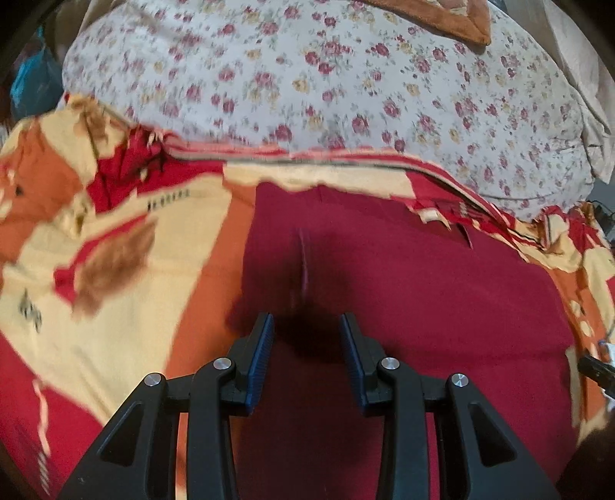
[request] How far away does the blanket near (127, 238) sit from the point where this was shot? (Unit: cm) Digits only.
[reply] 18.3
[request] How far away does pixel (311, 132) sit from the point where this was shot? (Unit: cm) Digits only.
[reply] 30.1
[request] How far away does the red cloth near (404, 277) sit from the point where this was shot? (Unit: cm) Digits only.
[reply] 16.8
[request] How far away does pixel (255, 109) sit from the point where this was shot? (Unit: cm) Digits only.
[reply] 28.5
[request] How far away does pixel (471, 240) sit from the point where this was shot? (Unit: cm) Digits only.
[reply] 25.8
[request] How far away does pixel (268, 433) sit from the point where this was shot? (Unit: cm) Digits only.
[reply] 9.7
